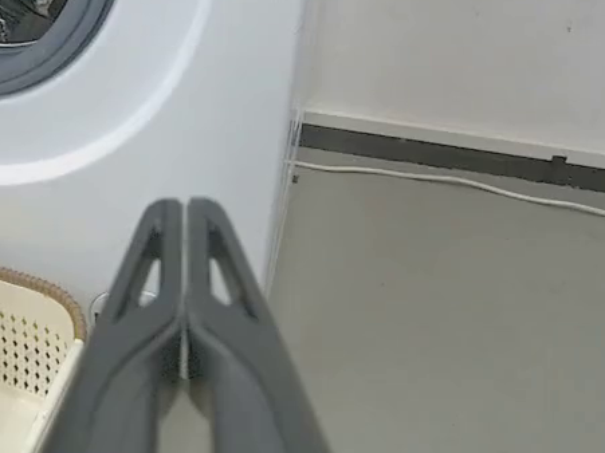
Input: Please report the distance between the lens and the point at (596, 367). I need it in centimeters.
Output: Somewhere near 83.2 centimeters.
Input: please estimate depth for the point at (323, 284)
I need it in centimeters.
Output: Approximately 87.7 centimeters.
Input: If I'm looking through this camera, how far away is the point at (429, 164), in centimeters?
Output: Roughly 110.3 centimeters from the viewpoint.
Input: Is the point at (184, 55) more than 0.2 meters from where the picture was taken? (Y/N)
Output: Y.
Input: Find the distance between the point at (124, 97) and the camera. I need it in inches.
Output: About 19.7 inches.
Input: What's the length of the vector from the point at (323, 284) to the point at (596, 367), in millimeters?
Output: Roughly 318 millimeters.
